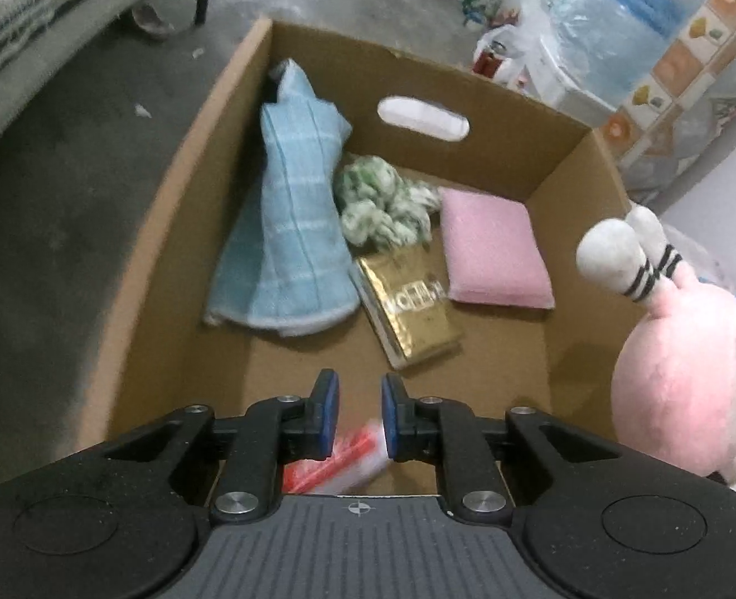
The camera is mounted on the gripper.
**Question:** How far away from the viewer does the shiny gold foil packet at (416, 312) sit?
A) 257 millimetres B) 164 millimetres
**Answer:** A) 257 millimetres

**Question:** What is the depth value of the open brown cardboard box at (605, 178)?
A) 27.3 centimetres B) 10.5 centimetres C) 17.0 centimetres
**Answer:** A) 27.3 centimetres

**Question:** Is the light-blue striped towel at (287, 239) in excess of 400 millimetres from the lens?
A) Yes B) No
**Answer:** B) No

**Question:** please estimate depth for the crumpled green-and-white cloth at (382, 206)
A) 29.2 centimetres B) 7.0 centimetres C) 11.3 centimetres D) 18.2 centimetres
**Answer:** A) 29.2 centimetres

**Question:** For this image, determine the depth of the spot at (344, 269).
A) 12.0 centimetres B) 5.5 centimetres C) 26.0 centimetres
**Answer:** C) 26.0 centimetres

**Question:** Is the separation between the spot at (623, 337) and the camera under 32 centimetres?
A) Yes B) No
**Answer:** A) Yes

